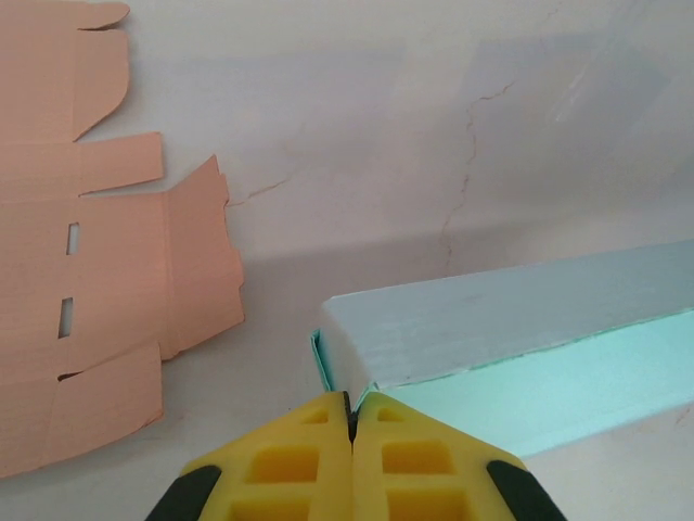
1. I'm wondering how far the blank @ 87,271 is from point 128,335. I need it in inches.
about 1.6 in
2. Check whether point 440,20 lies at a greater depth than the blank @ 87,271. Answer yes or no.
yes
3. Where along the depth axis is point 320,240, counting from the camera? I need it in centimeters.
about 24.2 cm
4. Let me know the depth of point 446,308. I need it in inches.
about 4.2 in
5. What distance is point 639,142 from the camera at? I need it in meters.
about 0.352 m
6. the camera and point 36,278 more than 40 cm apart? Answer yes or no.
no
